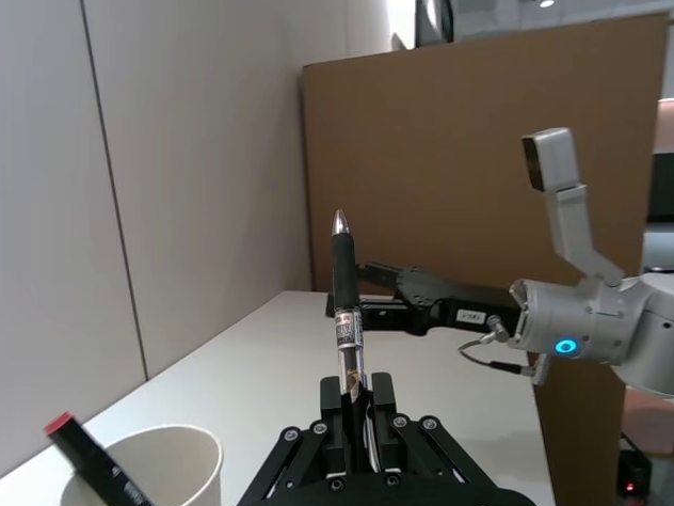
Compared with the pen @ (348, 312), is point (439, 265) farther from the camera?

Yes

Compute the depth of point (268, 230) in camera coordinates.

The estimated depth of point (268, 230) from the camera is 0.919 metres.

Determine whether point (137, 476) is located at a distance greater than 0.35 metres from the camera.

No

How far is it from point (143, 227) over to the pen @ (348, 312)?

Point (143, 227) and the pen @ (348, 312) are 0.478 metres apart.

